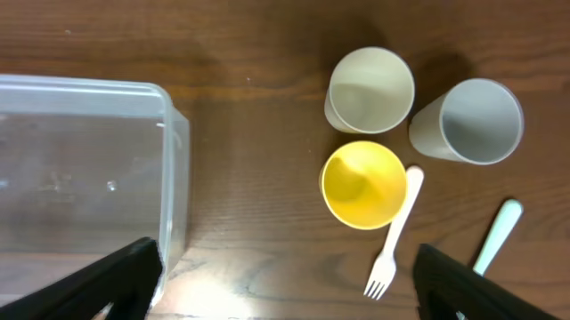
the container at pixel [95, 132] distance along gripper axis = 0.236 m
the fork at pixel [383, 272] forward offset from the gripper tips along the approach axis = 0.171 m
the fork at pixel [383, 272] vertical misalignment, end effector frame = down by 0.180 m
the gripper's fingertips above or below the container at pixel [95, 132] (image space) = below
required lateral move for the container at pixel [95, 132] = left
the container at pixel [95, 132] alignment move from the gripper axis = left by 0.214 m, down by 0.038 m
